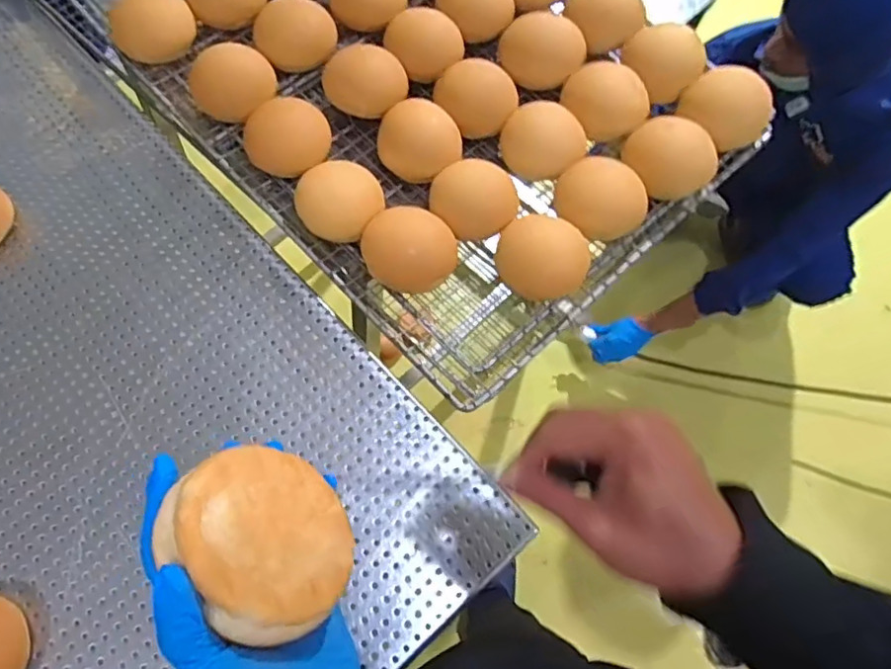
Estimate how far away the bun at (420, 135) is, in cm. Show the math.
Edge pixels: (376, 140), (462, 140)
Actual size ≈ 9.9 cm
Size in the image = 462 - 376 = 86 px
Focal length ≈ 590 px
Depth = focal length × actual size / size in the image = 590 × 9.9 / 86 = 67.9 cm
